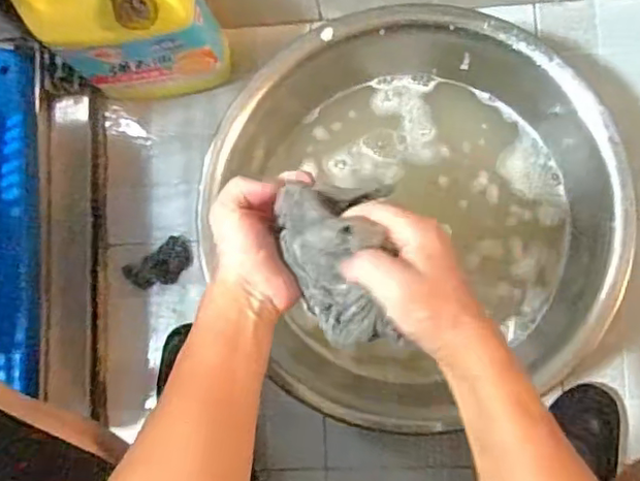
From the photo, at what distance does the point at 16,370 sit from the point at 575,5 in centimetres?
82.7

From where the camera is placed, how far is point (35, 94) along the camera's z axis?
2.749 ft

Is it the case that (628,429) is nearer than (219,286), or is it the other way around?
(219,286)

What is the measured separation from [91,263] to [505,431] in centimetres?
63.4

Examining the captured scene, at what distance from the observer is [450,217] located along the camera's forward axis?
2.547 feet

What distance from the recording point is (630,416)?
74.8 centimetres

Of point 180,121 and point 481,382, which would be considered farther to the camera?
point 180,121

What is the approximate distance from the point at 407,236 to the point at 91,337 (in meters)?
0.55

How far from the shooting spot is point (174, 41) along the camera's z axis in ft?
2.33

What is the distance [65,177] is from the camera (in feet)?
2.80

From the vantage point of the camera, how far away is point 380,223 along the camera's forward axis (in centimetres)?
46.2

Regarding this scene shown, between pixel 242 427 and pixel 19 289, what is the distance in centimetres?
38.6

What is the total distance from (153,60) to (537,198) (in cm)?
50.0

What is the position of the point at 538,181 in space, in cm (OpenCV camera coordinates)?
(26.4, -7.1, 75.0)

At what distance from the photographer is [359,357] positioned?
759mm

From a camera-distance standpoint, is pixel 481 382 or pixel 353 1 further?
pixel 353 1

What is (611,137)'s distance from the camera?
650mm

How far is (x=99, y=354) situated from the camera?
0.84 m

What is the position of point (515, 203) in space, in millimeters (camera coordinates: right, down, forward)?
(238, -44, 757)

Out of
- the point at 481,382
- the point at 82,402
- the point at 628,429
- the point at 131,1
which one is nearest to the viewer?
the point at 481,382

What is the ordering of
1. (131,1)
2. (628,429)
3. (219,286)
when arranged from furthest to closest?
(628,429) > (131,1) > (219,286)

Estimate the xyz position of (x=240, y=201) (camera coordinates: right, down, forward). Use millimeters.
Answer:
(-65, -31, 508)

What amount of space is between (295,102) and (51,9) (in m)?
0.29
